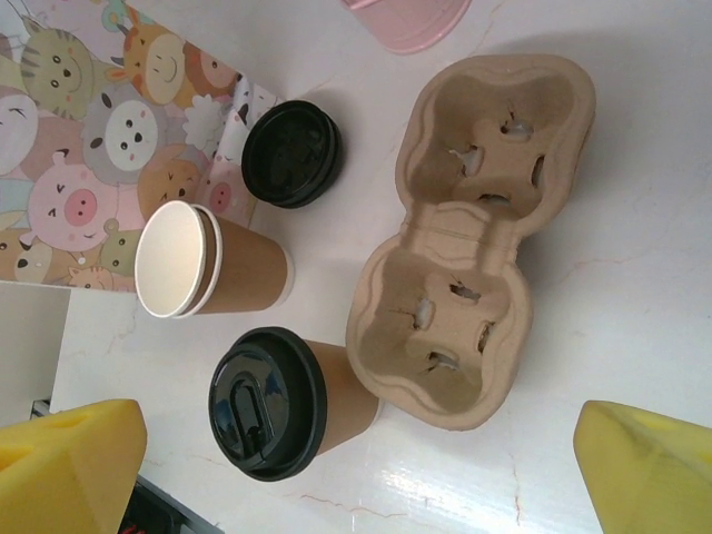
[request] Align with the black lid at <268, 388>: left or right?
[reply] left
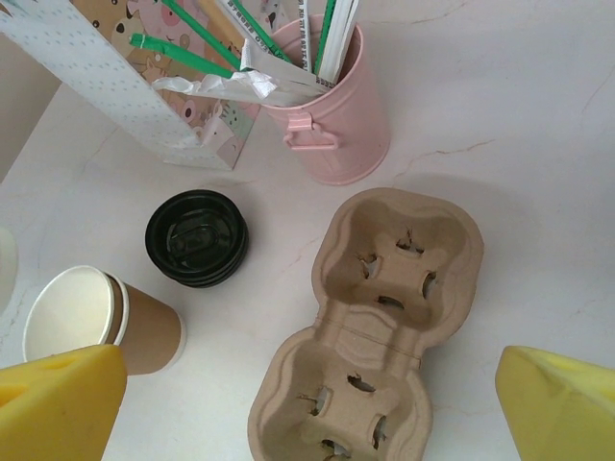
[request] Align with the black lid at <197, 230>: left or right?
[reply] left
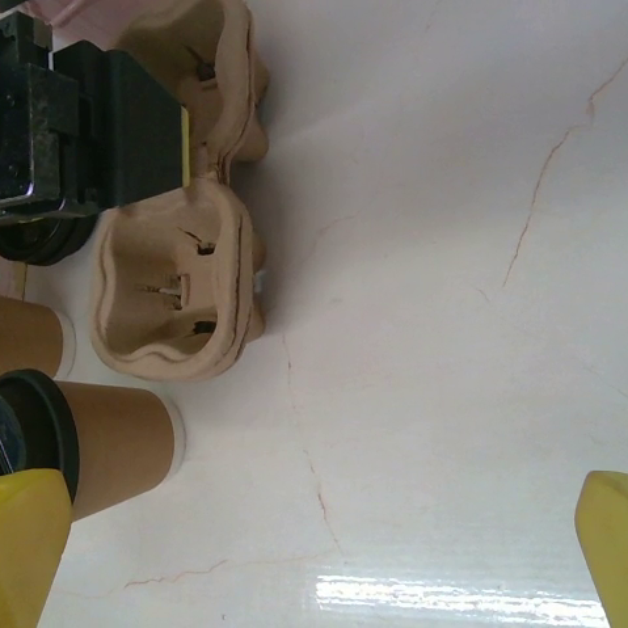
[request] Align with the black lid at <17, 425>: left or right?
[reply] left
